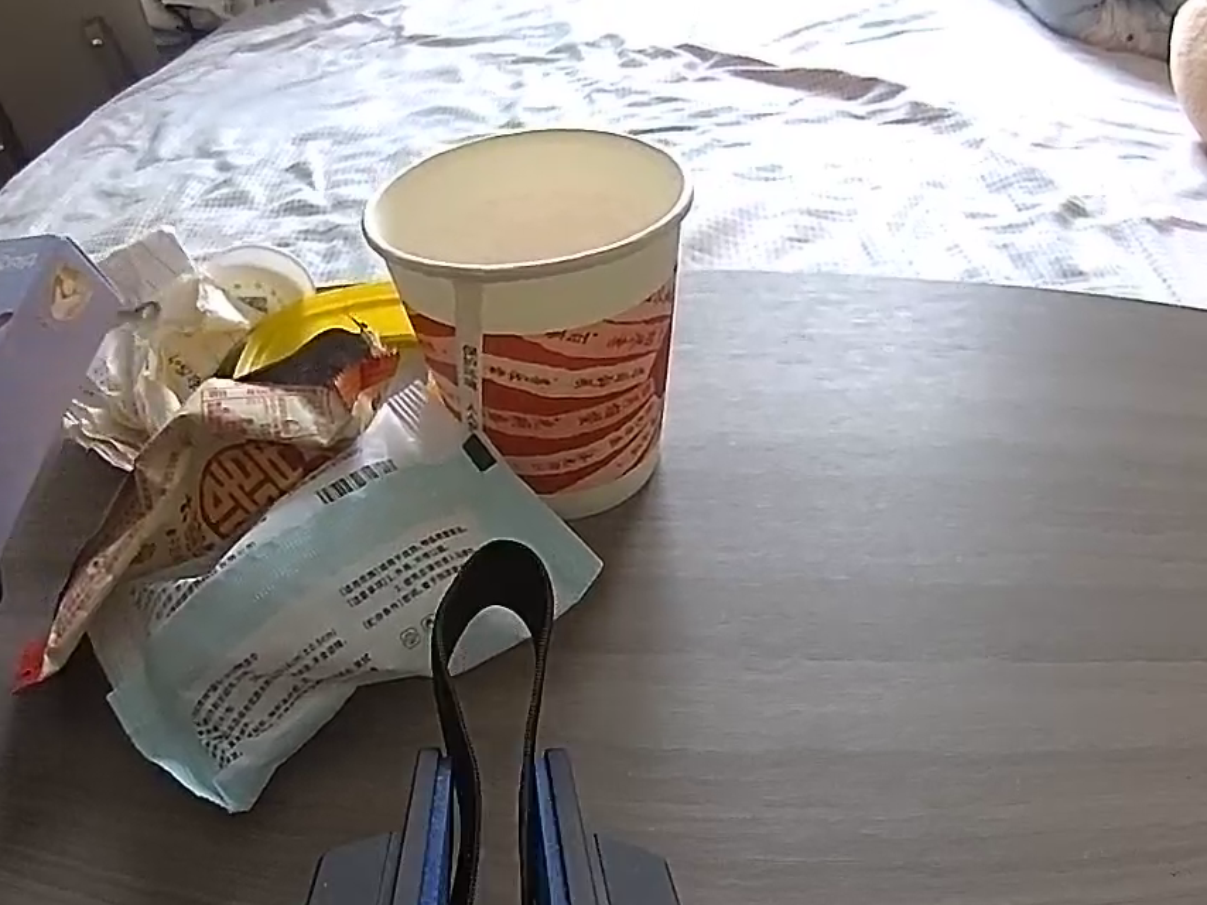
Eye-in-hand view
width across the cup: 0.059 metres
lens-to-cup distance: 0.180 metres
